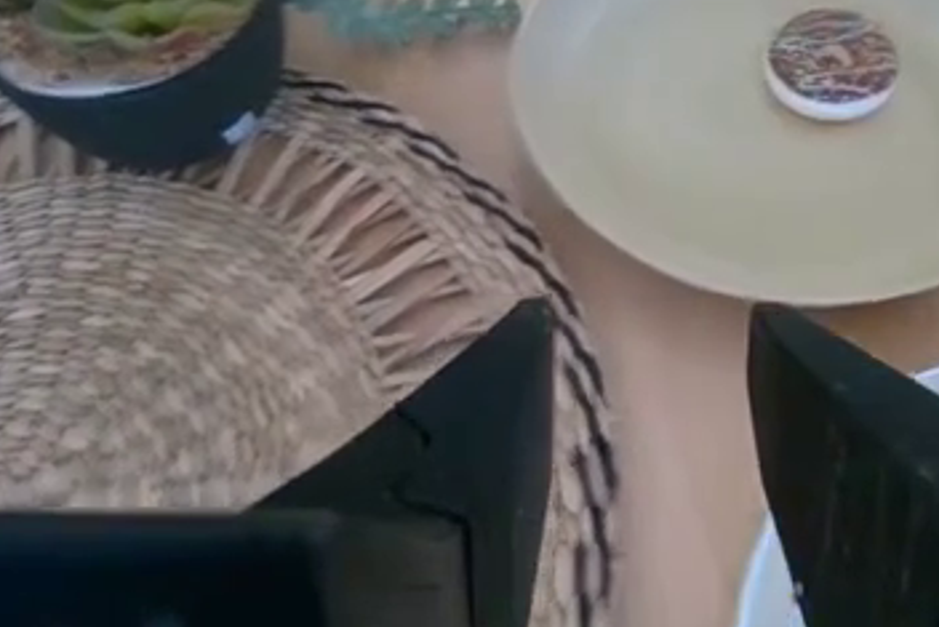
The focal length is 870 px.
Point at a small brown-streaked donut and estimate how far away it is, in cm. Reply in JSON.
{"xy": [833, 62], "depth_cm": 32.1}
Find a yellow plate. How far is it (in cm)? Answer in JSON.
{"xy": [628, 140], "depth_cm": 31.9}
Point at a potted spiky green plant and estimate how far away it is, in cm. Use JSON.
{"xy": [121, 6], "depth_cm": 26.0}
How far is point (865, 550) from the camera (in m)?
0.08
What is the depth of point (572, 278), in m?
0.29
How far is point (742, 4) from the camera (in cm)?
35.5
